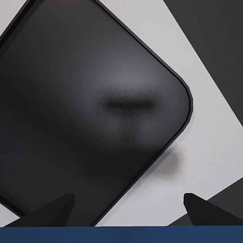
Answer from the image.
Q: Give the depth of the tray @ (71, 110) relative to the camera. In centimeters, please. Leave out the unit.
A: 23.1
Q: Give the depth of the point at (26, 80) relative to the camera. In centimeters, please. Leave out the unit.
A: 22.8
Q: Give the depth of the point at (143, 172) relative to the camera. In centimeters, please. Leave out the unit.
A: 23.0
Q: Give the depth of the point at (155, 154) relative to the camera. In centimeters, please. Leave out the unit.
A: 23.4
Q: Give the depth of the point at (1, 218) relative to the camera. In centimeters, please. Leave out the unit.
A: 26.2
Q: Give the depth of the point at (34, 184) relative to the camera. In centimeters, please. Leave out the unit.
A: 24.9
